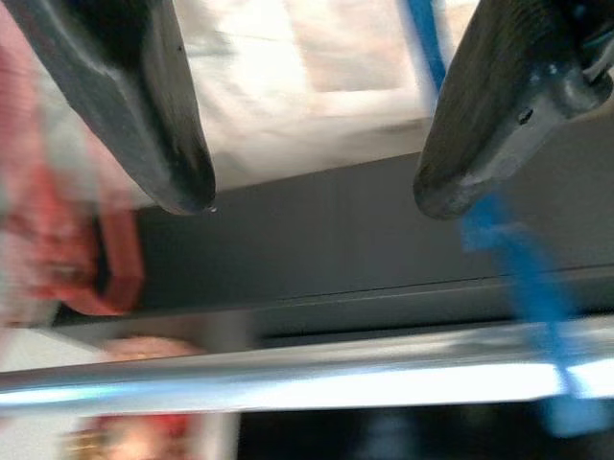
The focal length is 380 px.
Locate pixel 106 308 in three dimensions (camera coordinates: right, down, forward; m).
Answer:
(-0.439, 0.160, 0.816)

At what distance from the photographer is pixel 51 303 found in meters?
0.886

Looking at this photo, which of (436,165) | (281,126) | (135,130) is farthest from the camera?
(281,126)

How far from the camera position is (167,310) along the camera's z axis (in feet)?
2.547

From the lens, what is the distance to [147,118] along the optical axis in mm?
61

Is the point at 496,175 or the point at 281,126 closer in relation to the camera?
the point at 496,175

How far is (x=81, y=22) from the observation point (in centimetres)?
5.4

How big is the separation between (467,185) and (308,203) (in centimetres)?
71.7

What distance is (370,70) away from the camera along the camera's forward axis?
2.775 feet

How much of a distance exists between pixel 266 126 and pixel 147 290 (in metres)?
0.496

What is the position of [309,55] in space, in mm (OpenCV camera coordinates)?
(3, -392, 821)

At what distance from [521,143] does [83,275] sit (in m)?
0.996

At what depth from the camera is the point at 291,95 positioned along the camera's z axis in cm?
90.1

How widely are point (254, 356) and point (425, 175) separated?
6.0 centimetres

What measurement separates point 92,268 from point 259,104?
557mm

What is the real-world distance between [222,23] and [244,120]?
0.240 m

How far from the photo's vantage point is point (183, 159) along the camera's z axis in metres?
0.076

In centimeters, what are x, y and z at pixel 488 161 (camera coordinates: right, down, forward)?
(3.3, -1.3, 6.9)

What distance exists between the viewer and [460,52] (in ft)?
0.258

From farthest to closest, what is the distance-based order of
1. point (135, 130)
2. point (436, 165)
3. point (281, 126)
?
point (281, 126) → point (436, 165) → point (135, 130)

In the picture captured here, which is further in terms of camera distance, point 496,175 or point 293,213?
point 293,213

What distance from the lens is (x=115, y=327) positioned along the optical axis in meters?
0.822
